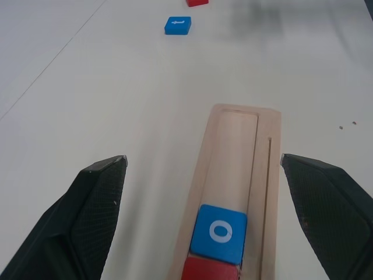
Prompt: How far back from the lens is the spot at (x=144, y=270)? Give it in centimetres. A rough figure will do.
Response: 14 centimetres

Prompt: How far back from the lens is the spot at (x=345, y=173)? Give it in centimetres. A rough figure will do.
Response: 7 centimetres

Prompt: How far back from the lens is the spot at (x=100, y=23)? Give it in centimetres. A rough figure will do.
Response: 36 centimetres

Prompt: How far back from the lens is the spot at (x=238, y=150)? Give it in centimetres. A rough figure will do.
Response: 19 centimetres

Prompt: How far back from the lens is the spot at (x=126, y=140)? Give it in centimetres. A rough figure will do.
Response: 21 centimetres

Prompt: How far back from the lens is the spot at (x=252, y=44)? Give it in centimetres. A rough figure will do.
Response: 28 centimetres

